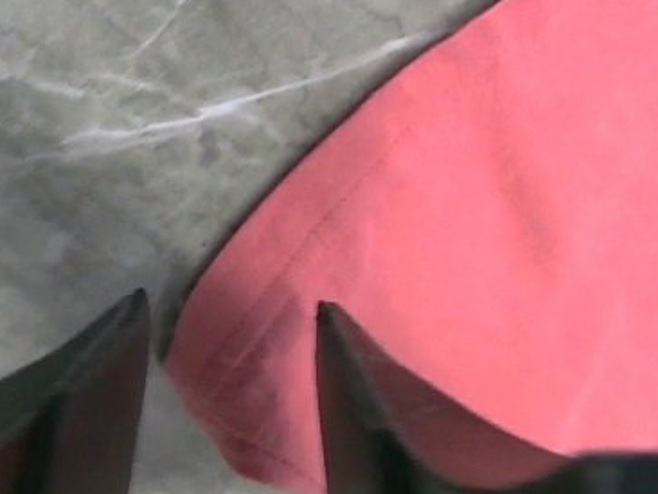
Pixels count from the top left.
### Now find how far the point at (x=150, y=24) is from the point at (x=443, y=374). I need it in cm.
13.4

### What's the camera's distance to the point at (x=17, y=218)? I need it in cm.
14.4

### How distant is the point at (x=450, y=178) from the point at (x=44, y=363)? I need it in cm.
12.3

